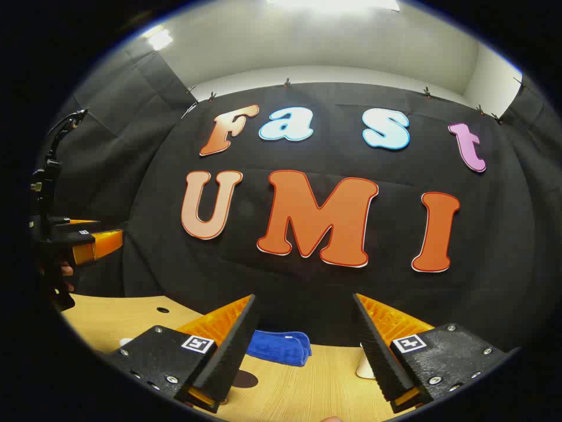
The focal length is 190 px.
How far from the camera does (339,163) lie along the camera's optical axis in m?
0.644

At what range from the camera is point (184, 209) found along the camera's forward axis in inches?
33.05

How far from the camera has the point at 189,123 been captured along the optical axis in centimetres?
109.7

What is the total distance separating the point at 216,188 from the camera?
799mm

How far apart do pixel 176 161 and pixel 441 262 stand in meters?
1.386

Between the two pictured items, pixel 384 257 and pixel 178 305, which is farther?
pixel 178 305

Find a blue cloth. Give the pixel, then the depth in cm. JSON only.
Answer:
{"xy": [278, 346], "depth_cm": 51.4}

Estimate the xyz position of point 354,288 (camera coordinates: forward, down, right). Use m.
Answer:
(0.530, 0.285, 0.231)

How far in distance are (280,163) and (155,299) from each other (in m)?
0.980

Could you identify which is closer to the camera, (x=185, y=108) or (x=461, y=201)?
(x=461, y=201)

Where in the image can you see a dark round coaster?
(243, 379)

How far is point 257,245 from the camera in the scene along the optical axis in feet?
2.195

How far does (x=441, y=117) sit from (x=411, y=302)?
3.095 feet

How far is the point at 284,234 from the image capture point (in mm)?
640

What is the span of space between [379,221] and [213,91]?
1.618m

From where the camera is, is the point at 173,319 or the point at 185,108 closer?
the point at 173,319

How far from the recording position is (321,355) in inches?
19.29

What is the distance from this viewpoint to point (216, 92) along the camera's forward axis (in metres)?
1.210

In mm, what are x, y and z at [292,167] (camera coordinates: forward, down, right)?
(704, -188, 41)
